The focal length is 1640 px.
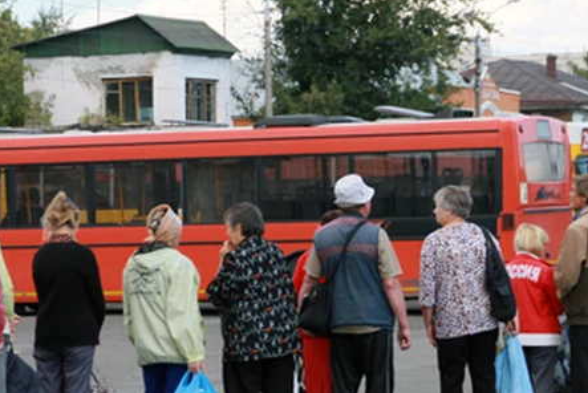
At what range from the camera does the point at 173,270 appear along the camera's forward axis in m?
10.1

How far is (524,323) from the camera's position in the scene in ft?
37.0

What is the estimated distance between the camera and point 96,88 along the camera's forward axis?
65197 mm

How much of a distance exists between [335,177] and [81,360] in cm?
1681

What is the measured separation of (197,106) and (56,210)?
54.6m

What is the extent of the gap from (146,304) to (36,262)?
0.74m

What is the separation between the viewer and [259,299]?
33.2 ft

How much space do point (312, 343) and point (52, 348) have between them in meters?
1.92

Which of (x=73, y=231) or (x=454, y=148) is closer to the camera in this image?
(x=73, y=231)

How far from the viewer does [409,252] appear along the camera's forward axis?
2571 cm

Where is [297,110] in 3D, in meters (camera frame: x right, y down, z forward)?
(0.13, -2.84, 54.21)

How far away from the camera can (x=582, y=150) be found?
98.7 feet

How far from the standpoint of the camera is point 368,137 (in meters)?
26.2

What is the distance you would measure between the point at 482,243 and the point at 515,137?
15031 millimetres

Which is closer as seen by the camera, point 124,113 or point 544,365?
point 544,365

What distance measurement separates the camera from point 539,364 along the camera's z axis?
11267 mm

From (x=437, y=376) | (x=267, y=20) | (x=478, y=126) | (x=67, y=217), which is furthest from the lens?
(x=267, y=20)

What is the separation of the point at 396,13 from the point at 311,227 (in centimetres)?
3137

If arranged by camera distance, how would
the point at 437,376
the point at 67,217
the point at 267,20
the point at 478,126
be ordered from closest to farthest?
the point at 67,217 < the point at 437,376 < the point at 478,126 < the point at 267,20

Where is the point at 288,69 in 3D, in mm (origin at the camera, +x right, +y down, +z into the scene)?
(-186, -4451, 57367)

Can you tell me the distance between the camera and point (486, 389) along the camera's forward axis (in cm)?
1093

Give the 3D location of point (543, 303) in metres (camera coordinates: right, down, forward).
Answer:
(1.72, 0.74, 11.26)

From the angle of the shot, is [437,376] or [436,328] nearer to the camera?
[436,328]
